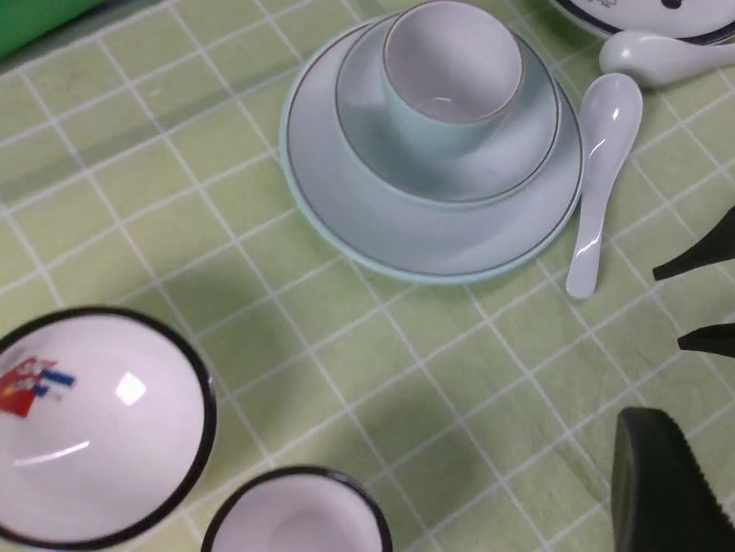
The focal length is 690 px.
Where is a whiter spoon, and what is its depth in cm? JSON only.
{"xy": [609, 117], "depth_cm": 43.1}
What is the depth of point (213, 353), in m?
0.375
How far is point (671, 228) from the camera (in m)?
0.439
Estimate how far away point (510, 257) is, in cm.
40.1
